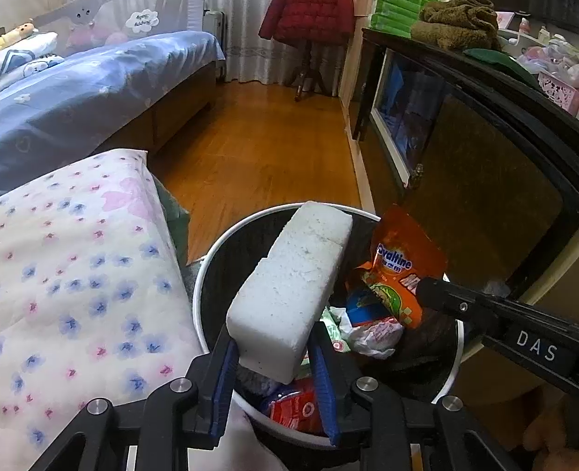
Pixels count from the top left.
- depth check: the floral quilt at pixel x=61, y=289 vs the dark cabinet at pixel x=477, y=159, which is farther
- The dark cabinet.
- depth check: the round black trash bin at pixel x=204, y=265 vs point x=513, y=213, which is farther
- Point x=513, y=213.
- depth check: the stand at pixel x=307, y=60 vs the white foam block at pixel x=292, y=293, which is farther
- The stand.
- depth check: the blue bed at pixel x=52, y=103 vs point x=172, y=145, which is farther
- Point x=172, y=145.
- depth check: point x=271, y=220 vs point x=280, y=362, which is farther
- Point x=271, y=220.
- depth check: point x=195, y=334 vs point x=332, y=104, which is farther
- Point x=332, y=104.
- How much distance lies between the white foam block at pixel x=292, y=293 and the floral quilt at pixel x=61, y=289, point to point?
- 152 mm.
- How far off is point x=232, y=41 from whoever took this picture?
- 1936 mm.
